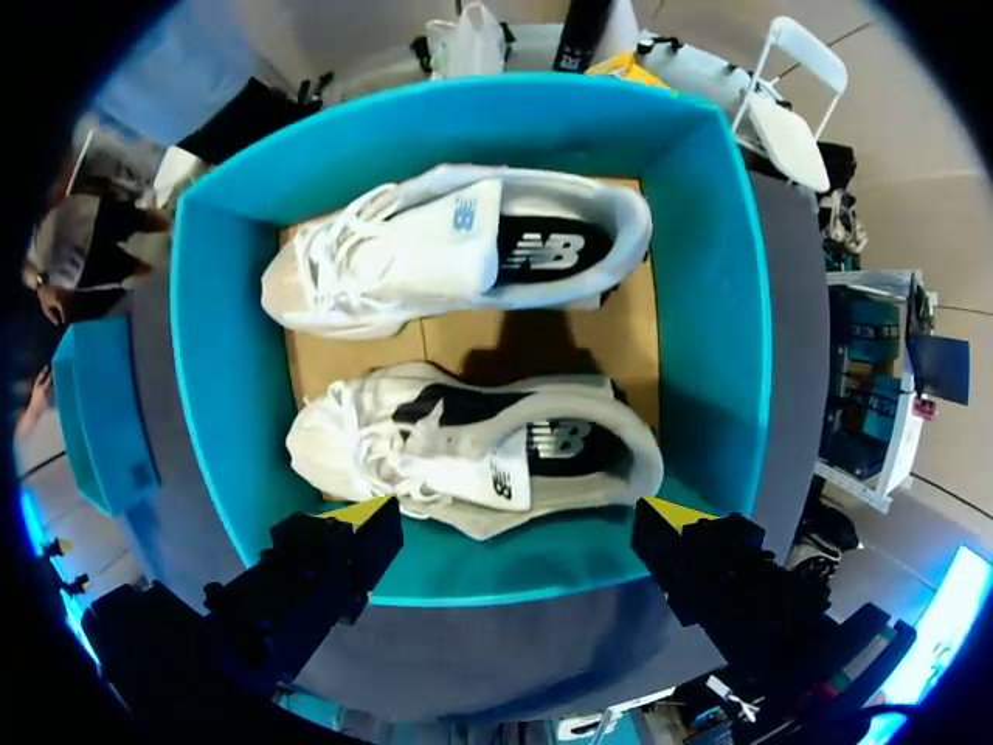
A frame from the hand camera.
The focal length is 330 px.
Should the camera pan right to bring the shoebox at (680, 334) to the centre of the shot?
yes

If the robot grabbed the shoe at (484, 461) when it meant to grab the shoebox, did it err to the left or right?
left

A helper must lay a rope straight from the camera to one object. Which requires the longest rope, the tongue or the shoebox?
the shoebox

